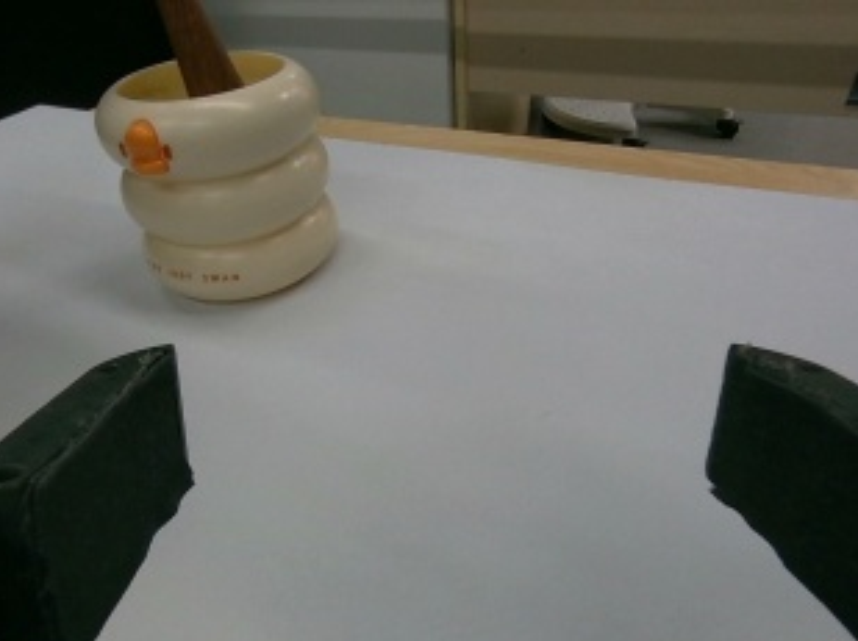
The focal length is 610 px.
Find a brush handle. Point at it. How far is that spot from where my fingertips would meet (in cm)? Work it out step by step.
Where the fingertips would meet: pixel (440, 367), depth ≈ 11.2 cm
Brush handle: pixel (204, 62), depth ≈ 27.4 cm
Forward = object depth − fingertip depth = 27.4 − 11.2 = 16.2 cm
Right of the fingertips ≈ -9.5 cm
Down from the fingertips ≈ -13.0 cm
Total distance = √(forward² + right² + down²) = √(16.2² + (-9.5)² + (-13.0)²) = 22.8 cm
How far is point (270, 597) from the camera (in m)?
0.179
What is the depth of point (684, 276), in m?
0.291
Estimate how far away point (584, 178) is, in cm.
38.2
